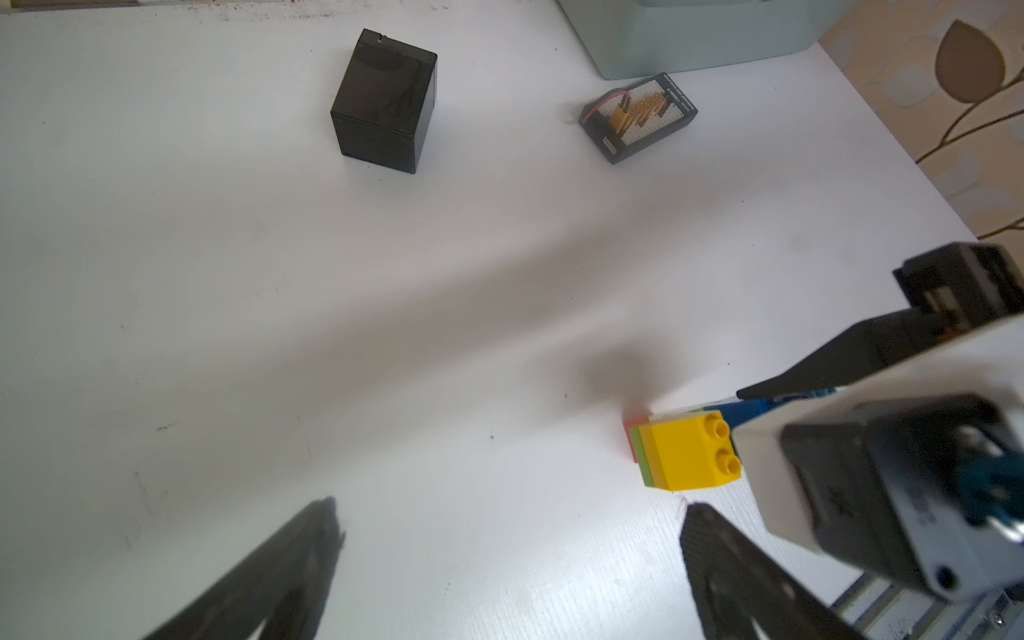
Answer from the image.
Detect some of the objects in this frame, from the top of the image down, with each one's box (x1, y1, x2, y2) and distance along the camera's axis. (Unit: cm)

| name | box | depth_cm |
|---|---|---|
| grey plastic container | [559, 0, 857, 79] | 39.0 |
| black box | [331, 29, 437, 173] | 29.9 |
| black box | [579, 73, 698, 164] | 42.2 |
| yellow toy block | [639, 411, 741, 491] | 19.1 |

